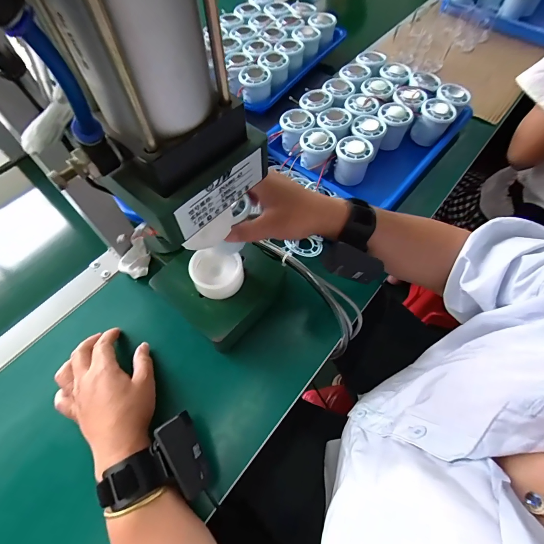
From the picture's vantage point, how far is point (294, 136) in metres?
0.53

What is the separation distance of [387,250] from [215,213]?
24.6cm

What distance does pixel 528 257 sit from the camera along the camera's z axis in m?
0.30

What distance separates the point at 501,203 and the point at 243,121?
2.488ft

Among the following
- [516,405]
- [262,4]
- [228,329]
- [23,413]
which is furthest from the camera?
[262,4]

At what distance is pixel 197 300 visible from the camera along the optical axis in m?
0.38

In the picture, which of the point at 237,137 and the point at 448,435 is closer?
the point at 237,137

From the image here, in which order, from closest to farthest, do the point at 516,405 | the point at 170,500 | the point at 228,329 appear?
the point at 516,405 < the point at 170,500 < the point at 228,329

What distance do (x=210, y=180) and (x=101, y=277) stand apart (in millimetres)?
323

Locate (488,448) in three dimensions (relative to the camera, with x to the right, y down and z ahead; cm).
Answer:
(14.2, 11.6, 20.7)

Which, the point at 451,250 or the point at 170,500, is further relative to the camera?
the point at 451,250

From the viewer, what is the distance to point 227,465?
36.1 cm

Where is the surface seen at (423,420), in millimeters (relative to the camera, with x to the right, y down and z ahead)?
(131, 129, 272)

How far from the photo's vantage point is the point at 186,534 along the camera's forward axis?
0.27 metres

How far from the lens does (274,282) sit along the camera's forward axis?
40.0 centimetres

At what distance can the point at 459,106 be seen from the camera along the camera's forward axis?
22.45 inches

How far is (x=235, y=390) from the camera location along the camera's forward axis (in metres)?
0.42

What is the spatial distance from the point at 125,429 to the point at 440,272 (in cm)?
39.2

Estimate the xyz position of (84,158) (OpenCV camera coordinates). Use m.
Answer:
(-0.107, -0.065, 0.178)

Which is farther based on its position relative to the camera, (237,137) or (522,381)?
(522,381)

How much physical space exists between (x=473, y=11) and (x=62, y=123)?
1.08 metres

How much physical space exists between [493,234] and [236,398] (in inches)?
14.43

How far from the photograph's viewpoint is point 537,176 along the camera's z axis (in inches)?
23.94
